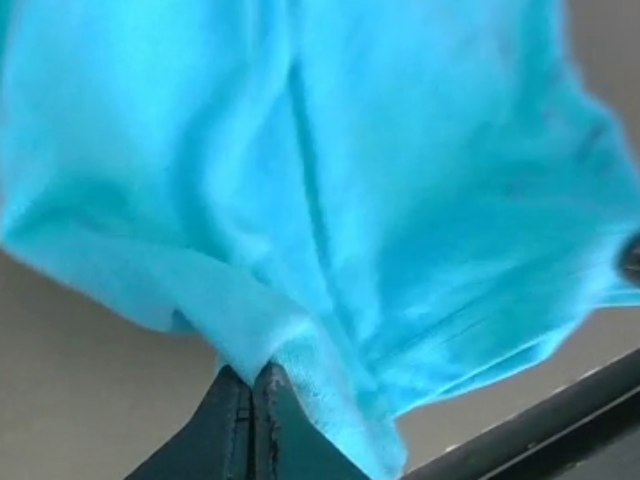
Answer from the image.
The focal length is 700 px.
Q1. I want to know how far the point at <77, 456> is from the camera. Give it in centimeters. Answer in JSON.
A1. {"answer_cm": 19.7}

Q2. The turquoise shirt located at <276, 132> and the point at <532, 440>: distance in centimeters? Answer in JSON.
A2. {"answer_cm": 19.6}

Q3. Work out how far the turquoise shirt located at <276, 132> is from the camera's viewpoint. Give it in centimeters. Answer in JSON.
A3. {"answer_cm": 20.2}

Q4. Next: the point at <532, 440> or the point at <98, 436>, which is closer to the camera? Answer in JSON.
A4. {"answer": "point at <98, 436>"}

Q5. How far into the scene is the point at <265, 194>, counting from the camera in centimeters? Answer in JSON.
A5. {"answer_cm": 20.3}

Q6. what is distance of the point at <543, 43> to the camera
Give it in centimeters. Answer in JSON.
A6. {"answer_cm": 23.9}

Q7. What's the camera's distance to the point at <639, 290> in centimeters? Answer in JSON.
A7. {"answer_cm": 20.4}

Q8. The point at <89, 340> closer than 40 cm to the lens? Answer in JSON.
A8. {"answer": true}

